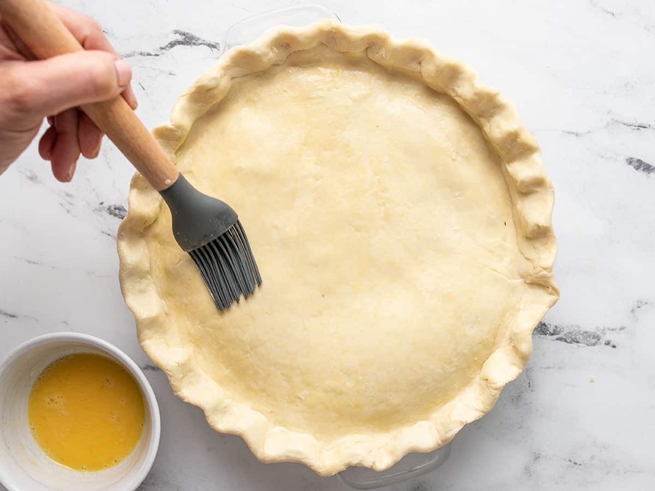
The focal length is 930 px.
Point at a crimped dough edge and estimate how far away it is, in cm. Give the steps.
Location: (527, 226)
Edges: (232, 432), (464, 66)
Span in the image = √((464 - 232)² + (432 - 66)²) = 433 px
Physical span ≈ 24.3 cm
Depth = focal length · physical span / span in the image = 930 · 24.3 / 433 = 52.2 cm
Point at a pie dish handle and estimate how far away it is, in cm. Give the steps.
Location: (272, 20)
Edges: (222, 39), (327, 9)
Span in the image = √((327 - 222)² + (39 - 9)²) = 109 px
Physical span ≈ 6.7 cm
Depth = focal length · physical span / span in the image = 930 · 6.7 / 109 = 57.2 cm
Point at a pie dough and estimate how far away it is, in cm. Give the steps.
Location: (347, 246)
Edges: (324, 472), (370, 27)
Span in the image = √((370 - 324)² + (472 - 27)²) = 447 px
Physical span ≈ 25.2 cm
Depth = focal length · physical span / span in the image = 930 · 25.2 / 447 = 52.4 cm
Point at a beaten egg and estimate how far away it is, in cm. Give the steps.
Location: (86, 412)
Edges: (48, 366), (123, 457)
Span in the image = √((123 - 48)² + (457 - 366)²) = 118 px
Physical span ≈ 7.0 cm
Depth = focal length · physical span / span in the image = 930 · 7.0 / 118 = 55.2 cm
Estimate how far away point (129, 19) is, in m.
0.579
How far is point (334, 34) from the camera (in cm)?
51.7
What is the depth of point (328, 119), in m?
0.525
